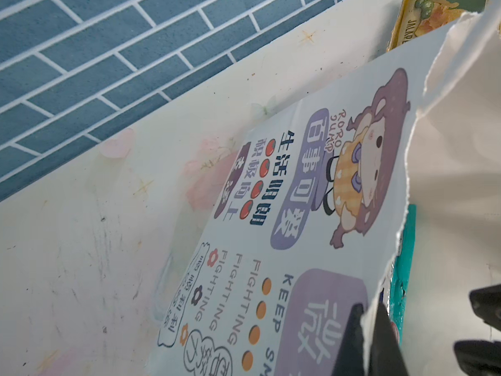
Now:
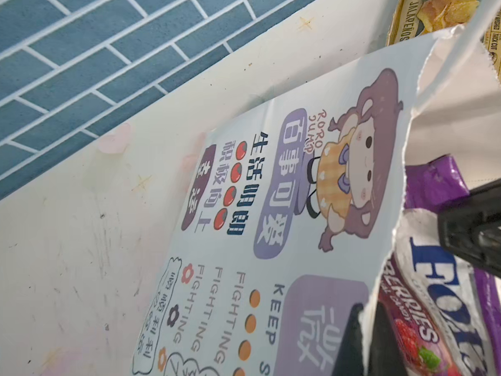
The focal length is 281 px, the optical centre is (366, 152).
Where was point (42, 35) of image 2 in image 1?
[54, 42]
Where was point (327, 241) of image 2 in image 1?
[339, 238]
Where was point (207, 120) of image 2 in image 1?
[210, 127]
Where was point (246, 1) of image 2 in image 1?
[251, 13]
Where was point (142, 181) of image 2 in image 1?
[144, 185]
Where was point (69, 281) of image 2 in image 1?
[67, 284]
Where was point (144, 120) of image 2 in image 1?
[147, 126]
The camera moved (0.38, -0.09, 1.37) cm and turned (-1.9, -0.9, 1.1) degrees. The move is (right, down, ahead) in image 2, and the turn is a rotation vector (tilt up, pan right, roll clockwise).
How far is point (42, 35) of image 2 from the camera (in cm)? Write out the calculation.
Match in image 1: (54, 42)
Lens distortion: small, but non-square pixels can throw off triangulation
Depth ≈ 33.1 cm
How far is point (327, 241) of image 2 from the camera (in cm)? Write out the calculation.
Match in image 1: (339, 238)
Lens distortion: small, but non-square pixels can throw off triangulation
Depth ≈ 11.5 cm
